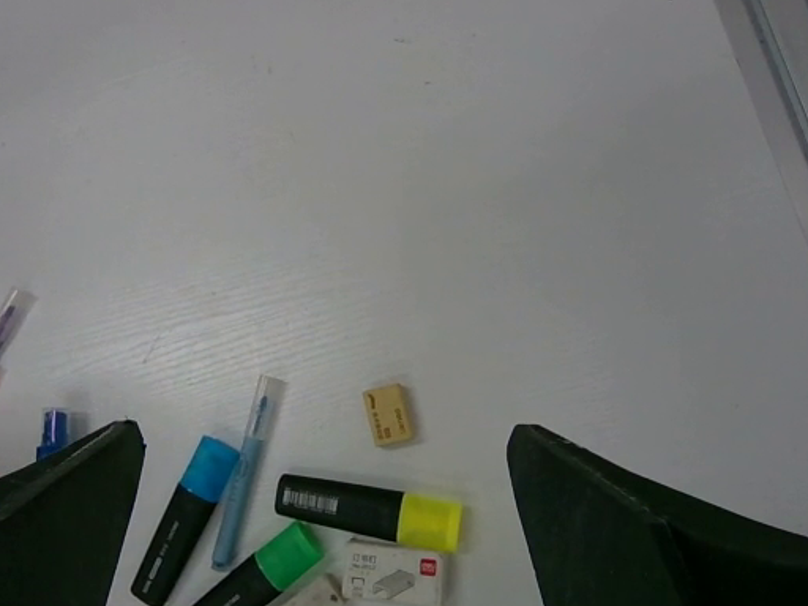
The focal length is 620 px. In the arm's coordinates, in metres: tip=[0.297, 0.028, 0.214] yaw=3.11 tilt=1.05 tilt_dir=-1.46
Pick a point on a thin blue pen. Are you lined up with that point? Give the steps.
Thin blue pen: pixel (269, 395)
Going straight down, the gripper lands at: (415, 450)
Error right in the image ≈ -0.087 m
Error up in the image ≈ 0.033 m
Image right, in the arm's axes = (cos(yaw), sin(yaw)) = (cos(3.11), sin(3.11)) = (-1.000, 0.032)
Image up, in the arm's axes = (-sin(yaw), cos(yaw)) = (-0.032, -1.000)
Move = error right * image right + error up * image up = -0.087 * (-1.000, 0.032) + 0.033 * (-0.032, -1.000) = (0.086, -0.036) m
Target = tip + move = (0.297, 0.028) + (0.086, -0.036) = (0.383, -0.008) m
Length of the move = sqrt(0.086^2 + (-0.036)^2) = 0.093 m
Lined up (within 0.02 m)? 0.093 >= 0.02, so no
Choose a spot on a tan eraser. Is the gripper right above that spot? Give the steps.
Tan eraser: pixel (387, 411)
Going straight down, the gripper lands at: (415, 450)
Error right in the image ≈ -0.014 m
Error up in the image ≈ 0.022 m
Image right, in the arm's axes = (cos(yaw), sin(yaw)) = (cos(3.11), sin(3.11)) = (-1.000, 0.032)
Image up, in the arm's axes = (-sin(yaw), cos(yaw)) = (-0.032, -1.000)
Move = error right * image right + error up * image up = -0.014 * (-1.000, 0.032) + 0.022 * (-0.032, -1.000) = (0.013, -0.022) m
Target = tip + move = (0.297, 0.028) + (0.013, -0.022) = (0.310, 0.006) m
Length of the move = sqrt(0.013^2 + (-0.022)^2) = 0.026 m
Lined up (within 0.02 m)? 0.026 >= 0.02, so no
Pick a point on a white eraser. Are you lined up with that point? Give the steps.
White eraser: pixel (381, 572)
Going straight down, the gripper lands at: (415, 450)
Error right in the image ≈ -0.018 m
Error up in the image ≈ -0.065 m
Image right, in the arm's axes = (cos(yaw), sin(yaw)) = (cos(3.11), sin(3.11)) = (-1.000, 0.032)
Image up, in the arm's axes = (-sin(yaw), cos(yaw)) = (-0.032, -1.000)
Move = error right * image right + error up * image up = -0.018 * (-1.000, 0.032) + (-0.065) * (-0.032, -1.000) = (0.020, 0.064) m
Target = tip + move = (0.297, 0.028) + (0.020, 0.064) = (0.317, 0.092) m
Length of the move = sqrt(0.020^2 + 0.064^2) = 0.067 m
Lined up (within 0.02 m)? 0.067 >= 0.02, so no
